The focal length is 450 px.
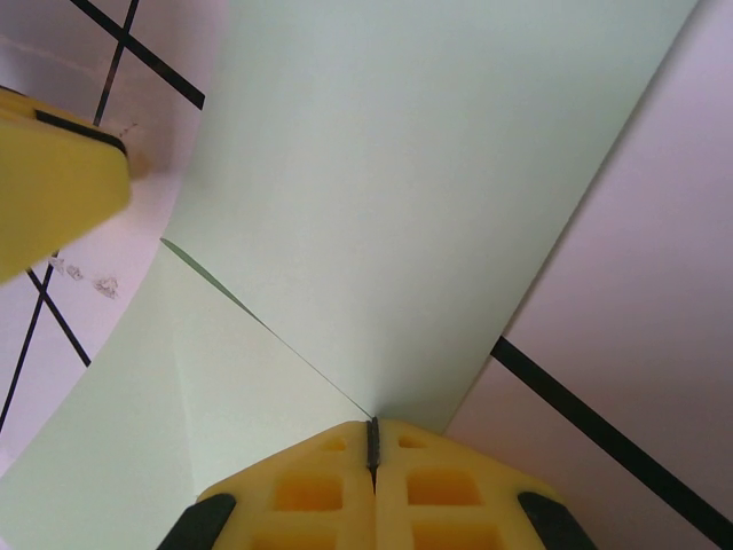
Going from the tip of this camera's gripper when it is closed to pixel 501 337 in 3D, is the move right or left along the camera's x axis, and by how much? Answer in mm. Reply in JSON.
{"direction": "right", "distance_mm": 22}

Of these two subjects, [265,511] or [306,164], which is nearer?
[265,511]

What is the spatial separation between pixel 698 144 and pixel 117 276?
0.497 ft

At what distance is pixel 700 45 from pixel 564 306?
0.041 m

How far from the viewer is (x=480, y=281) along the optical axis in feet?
0.267

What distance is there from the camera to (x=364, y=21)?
92 mm

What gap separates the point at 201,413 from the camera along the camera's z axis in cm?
12.5

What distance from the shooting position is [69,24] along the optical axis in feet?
0.505

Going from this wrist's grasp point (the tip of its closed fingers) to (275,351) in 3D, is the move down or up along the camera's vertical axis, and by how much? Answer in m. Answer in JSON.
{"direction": "up", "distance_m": 0.017}

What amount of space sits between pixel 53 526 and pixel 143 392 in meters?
0.089

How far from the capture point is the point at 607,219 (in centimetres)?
7.0

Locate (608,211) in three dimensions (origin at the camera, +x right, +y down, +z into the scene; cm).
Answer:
(3.8, -1.1, 7.0)

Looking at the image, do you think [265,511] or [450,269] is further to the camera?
[450,269]

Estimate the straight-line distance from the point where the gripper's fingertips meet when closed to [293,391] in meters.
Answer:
0.025

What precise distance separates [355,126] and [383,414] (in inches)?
2.35

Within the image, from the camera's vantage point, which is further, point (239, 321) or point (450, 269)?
point (239, 321)

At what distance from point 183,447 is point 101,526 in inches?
2.41

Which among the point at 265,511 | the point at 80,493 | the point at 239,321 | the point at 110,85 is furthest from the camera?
the point at 80,493

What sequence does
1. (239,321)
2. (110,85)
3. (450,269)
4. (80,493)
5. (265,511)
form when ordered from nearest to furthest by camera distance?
1. (265,511)
2. (450,269)
3. (239,321)
4. (110,85)
5. (80,493)

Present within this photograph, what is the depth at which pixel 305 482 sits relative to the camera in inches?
2.80

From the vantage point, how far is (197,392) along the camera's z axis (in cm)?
12.5

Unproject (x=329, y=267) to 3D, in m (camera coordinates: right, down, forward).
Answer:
(-0.008, -0.003, 0.099)

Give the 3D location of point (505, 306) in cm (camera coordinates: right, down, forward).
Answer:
(2.4, 0.5, 7.9)

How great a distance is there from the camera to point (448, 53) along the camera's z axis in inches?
3.25

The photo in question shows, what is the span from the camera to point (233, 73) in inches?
4.43

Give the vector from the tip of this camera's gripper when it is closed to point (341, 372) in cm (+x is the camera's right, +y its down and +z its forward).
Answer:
(-0.7, -1.4, 0.6)
